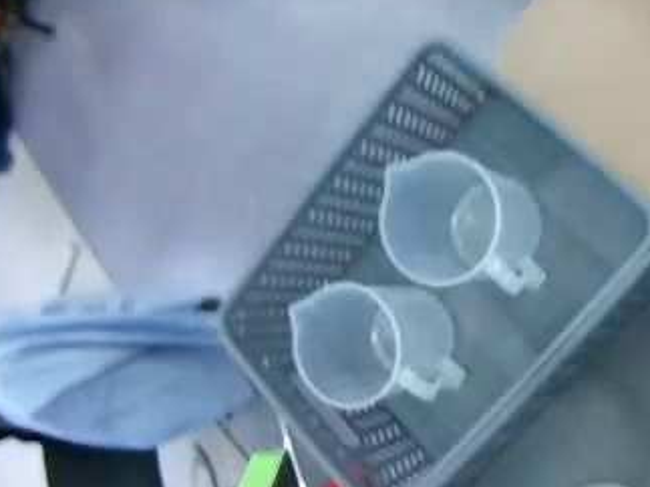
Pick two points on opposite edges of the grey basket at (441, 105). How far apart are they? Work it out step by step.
Actual size ≈ 32.6 cm
Edge pixels: (298, 439), (555, 129)
Size in pixels = √((555 − 298)² + (439 − 129)²) = 403 px
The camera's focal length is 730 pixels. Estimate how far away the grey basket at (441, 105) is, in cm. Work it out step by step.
Distance = focal length × actual size ÷ size in pixels = 730 × 32.6 ÷ 403 = 59.1 cm
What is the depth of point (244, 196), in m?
1.938
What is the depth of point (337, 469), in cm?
53.1
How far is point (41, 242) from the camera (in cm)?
235.4
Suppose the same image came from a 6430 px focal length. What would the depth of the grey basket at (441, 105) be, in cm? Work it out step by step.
Distance = focal length × actual size ÷ size in pixels = 6430 × 32.6 ÷ 403 = 520.1 cm
